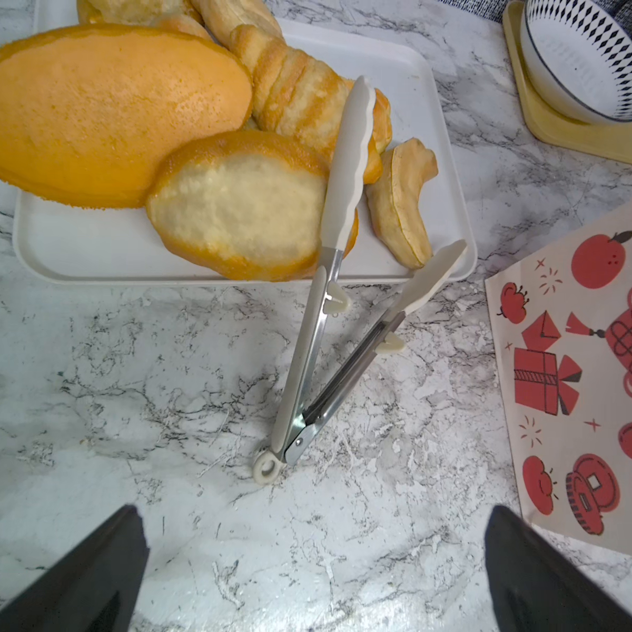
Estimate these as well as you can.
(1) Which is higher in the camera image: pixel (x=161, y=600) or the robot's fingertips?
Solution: The robot's fingertips.
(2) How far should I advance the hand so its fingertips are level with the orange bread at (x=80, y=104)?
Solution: Approximately 7.2 inches.
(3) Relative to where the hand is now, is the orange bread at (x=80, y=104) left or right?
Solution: Left.
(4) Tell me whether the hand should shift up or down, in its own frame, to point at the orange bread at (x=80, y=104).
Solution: Up.
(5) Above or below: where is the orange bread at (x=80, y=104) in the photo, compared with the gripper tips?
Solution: Above.
